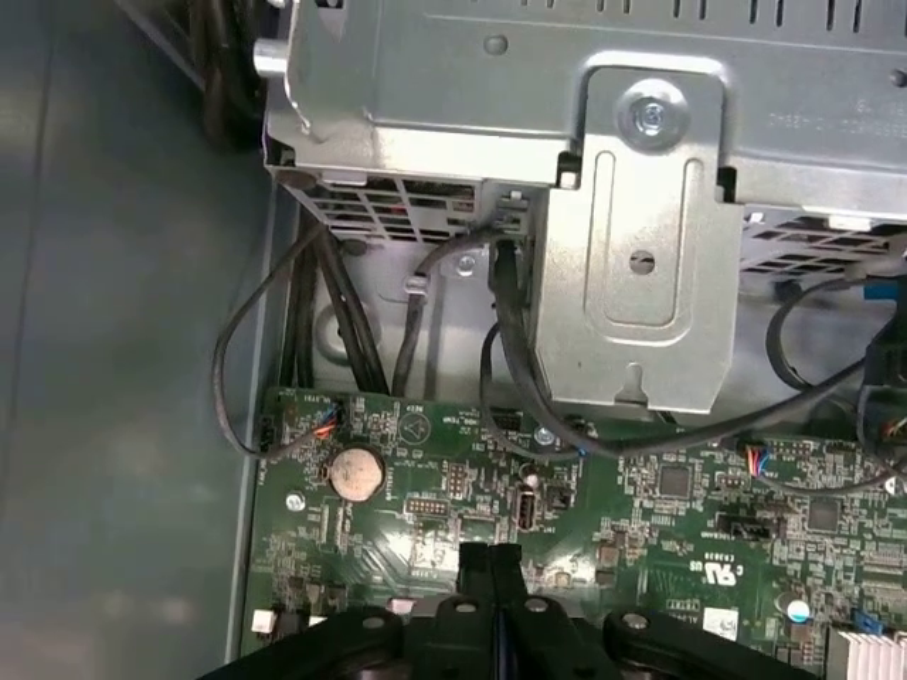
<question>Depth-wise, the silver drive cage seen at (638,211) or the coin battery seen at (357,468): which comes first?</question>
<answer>the silver drive cage</answer>
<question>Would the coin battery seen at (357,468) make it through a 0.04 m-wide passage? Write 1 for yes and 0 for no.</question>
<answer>1</answer>
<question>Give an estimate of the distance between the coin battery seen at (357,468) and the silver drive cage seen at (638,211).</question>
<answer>13.6 cm</answer>
